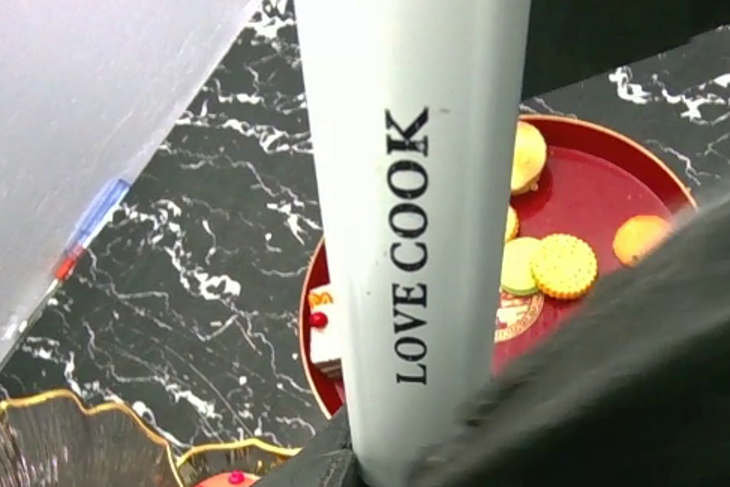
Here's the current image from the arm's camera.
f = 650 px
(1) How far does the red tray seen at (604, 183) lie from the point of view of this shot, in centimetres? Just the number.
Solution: 49.9
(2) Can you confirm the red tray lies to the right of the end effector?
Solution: Yes.
